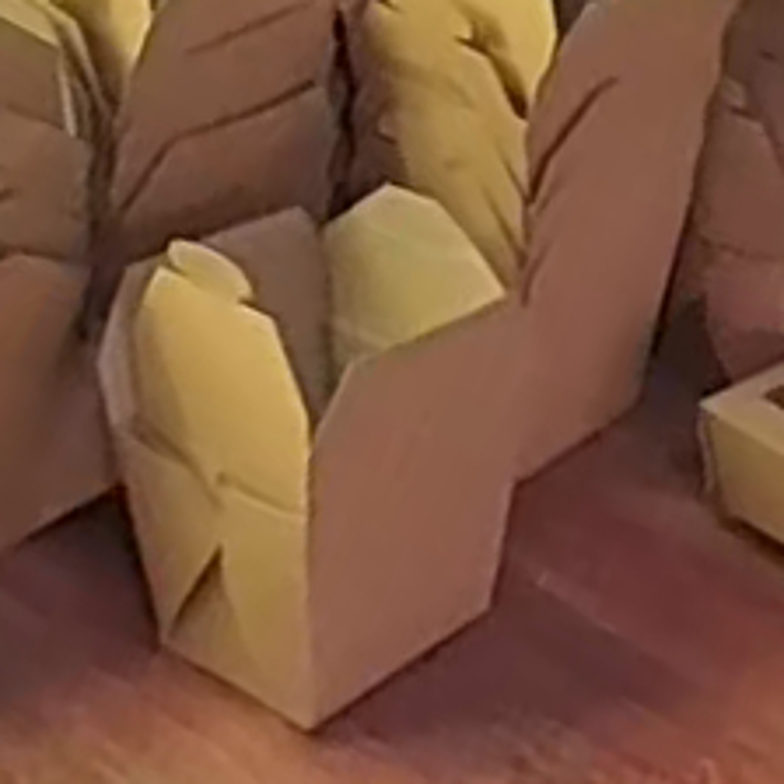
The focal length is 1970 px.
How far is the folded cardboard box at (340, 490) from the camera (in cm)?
61.4
